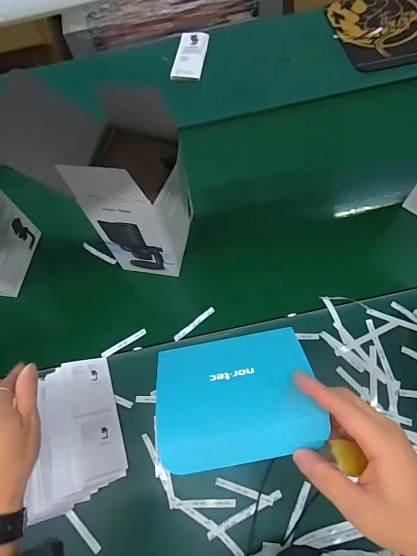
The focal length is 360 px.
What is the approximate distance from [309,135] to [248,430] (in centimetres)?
68.7

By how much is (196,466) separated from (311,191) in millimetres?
667

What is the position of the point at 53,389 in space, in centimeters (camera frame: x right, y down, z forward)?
(-24.8, 17.7, 57.3)

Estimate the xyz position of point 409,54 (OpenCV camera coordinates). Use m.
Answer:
(0.490, -0.547, 0.875)

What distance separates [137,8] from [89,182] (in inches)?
42.69

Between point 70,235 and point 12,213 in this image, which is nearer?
point 12,213

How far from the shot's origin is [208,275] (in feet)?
2.76

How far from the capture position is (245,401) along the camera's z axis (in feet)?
1.08

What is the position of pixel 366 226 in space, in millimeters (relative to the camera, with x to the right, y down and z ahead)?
(333, -110, 759)

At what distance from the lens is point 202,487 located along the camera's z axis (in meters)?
0.54

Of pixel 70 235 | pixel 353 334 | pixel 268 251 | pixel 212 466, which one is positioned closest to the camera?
pixel 212 466

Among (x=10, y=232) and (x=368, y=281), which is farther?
(x=368, y=281)

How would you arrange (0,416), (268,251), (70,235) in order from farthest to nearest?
(268,251), (70,235), (0,416)

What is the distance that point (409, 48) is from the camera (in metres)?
0.88

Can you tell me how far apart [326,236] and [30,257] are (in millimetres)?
633

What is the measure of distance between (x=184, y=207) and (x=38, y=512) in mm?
506

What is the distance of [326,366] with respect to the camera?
594 mm

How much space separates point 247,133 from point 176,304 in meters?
0.42

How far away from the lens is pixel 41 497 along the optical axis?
1.664 ft

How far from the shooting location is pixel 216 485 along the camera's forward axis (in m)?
0.54

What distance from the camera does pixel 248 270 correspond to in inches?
33.49

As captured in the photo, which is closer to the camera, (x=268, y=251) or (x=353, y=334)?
(x=353, y=334)

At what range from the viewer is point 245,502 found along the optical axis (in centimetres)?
52.5
